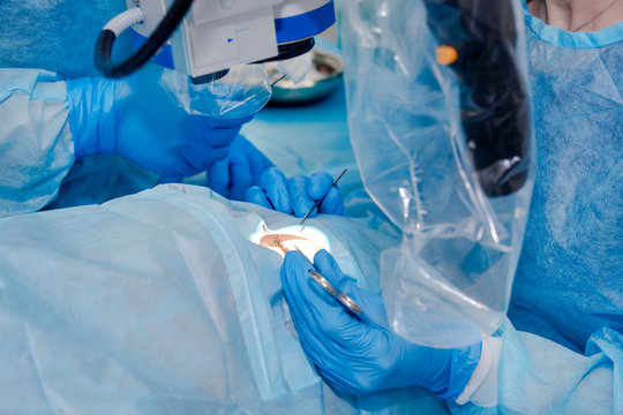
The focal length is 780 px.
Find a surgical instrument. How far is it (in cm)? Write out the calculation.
Position in the image: (320, 200)
Opposite edges: (300, 225), (346, 168)
Apparent size = sqrt((346 - 300)^2 + (225 - 168)^2) = 73 px
Physical size: about 8.5 cm
Depth = focal length * physical size / apparent size = 780 * 8.5 / 73 = 90.8 cm
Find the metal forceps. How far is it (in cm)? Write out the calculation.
Position in the image: (335, 291)
Opposite edges: (294, 247), (360, 315)
Apparent size = sqrt((360 - 294)^2 + (315 - 247)^2) = 95 px
Physical size: about 8.4 cm
Depth = focal length * physical size / apparent size = 780 * 8.4 / 95 = 69.0 cm
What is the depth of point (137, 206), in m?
0.76
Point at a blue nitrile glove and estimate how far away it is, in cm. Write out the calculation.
Position in the image: (365, 338)
Opposite edges: (282, 283), (459, 393)
Apparent size = sqrt((459 - 282)^2 + (393 - 283)^2) = 208 px
Physical size: about 19.3 cm
Depth = focal length * physical size / apparent size = 780 * 19.3 / 208 = 72.4 cm
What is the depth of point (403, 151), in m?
0.64
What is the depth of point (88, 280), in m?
0.66
